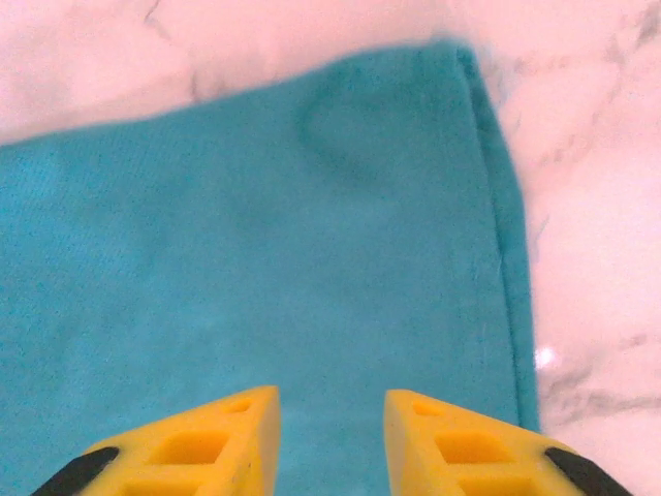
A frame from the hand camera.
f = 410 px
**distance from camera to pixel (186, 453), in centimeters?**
7.2 centimeters

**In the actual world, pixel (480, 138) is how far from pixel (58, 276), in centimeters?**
16.8 centimeters

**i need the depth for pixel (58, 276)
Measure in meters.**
0.163 meters

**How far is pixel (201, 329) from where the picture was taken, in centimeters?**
16.1 centimeters

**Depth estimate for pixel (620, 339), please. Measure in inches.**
5.6 inches

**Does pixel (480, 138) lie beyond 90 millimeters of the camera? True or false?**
true

